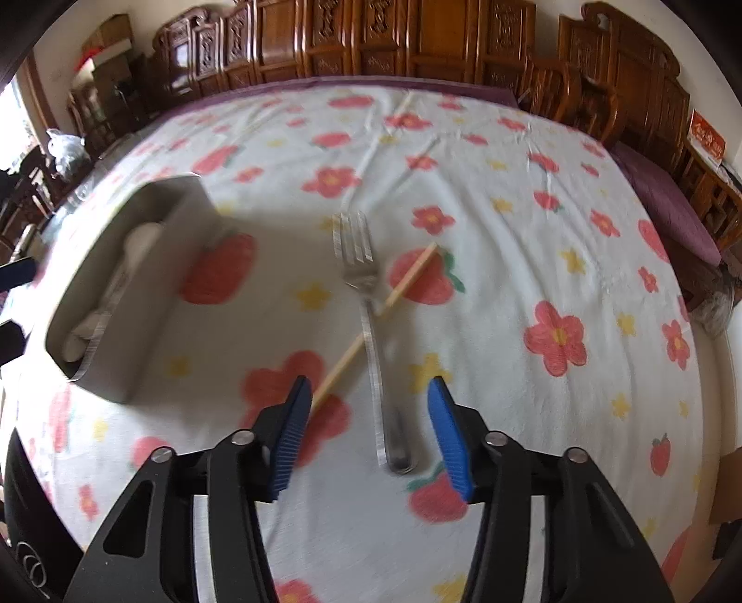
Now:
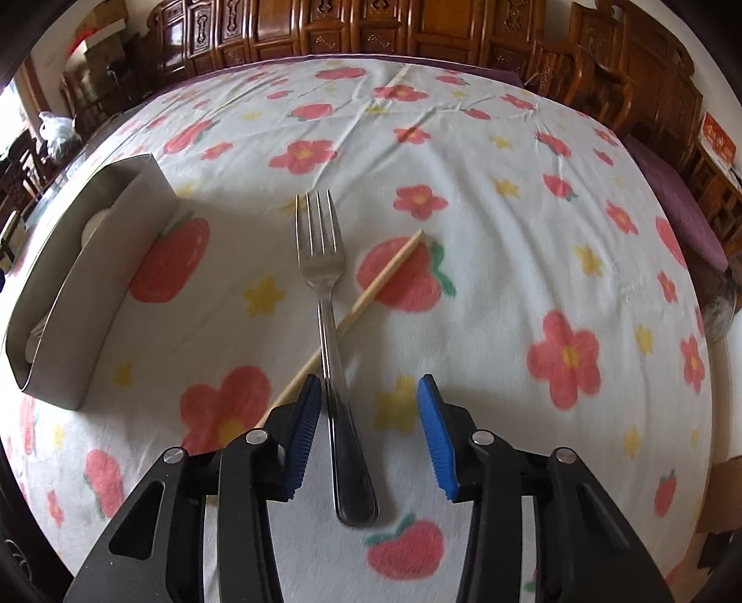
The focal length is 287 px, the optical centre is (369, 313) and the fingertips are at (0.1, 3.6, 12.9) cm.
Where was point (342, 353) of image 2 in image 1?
[381, 338]
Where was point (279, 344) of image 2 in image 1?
[330, 333]
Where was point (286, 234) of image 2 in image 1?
[327, 247]
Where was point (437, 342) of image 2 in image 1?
[453, 327]
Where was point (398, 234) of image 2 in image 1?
[417, 246]
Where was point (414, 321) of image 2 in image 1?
[435, 312]
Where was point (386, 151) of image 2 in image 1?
[401, 177]
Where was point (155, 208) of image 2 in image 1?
[202, 224]
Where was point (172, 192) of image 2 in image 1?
[215, 211]
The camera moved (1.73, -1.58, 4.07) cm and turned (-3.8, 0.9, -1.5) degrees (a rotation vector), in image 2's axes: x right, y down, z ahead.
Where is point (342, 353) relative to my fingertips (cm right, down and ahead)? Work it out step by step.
Match in image 1: (381, 338)
Lens distortion: small
Corrected for the turn = (381, 338) rotated by (3.8, -0.9, 1.5) degrees = (376, 319)
Disparity in x = 376 − 342 = 34 px
Pixels from centre = 376 − 369 = 7 px
Depth = (focal length × move right − pixels from centre × move ahead) ÷ disparity = (287 × 1.73 − 7 × 4.07) ÷ 34 = (496.51 − 28.49) ÷ 34 = 468.02 ÷ 34 = 13.8 cm
Right of the camera = (x − centre x) × depth ÷ focal length = (342 − 369) × 13.8 ÷ 287 = -1.3 cm
Down from the camera = (y − centre y) × depth ÷ focal length = (353 − 313) × 13.8 ÷ 287 = 1.9 cm
From the fingertips = (right, down, depth) − fingertips = (-1.3, 1.9, 13.8) − (0.1, 3.6, 12.9) = (-1.4, -1.7, 0.9) cm
Between the fingers? maybe
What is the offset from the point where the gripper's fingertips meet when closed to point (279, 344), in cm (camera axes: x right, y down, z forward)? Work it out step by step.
Match in image 1: (330, 333)
Lens distortion: too large to triangulate
Depth by eye ≈ 13.8 cm
Right of the camera ≈ -4.5 cm
Down from the camera ≈ 1.6 cm
From the fingertips = (right, down, depth) − fingertips = (-4.5, 1.6, 13.8) − (0.1, 3.6, 12.9) = (-4.6, -2.0, 0.9) cm
Between the fingers? maybe
